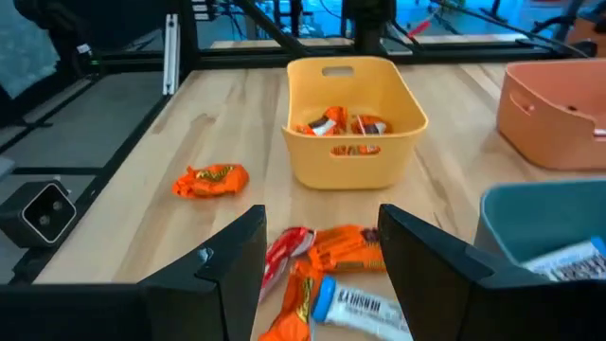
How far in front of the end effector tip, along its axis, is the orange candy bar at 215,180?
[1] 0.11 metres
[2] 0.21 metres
2
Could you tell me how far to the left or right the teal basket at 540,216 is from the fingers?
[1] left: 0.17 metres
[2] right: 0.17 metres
2
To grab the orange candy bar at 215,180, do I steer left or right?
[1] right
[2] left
2
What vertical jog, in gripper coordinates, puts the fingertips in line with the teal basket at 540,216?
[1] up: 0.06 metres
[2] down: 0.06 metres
2
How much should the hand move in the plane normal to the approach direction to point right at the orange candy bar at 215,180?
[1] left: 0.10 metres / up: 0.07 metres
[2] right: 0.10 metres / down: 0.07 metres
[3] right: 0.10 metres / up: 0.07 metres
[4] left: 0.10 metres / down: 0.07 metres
4
